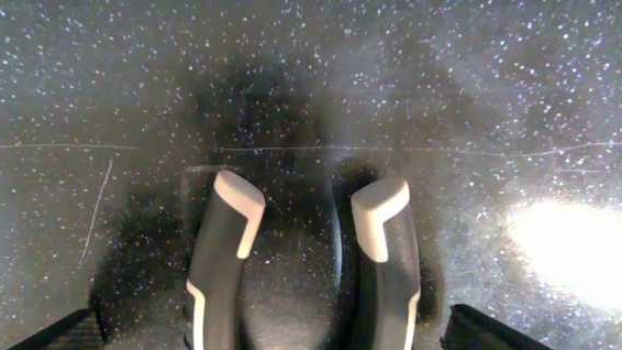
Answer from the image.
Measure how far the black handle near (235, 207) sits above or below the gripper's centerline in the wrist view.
Up by 40 mm
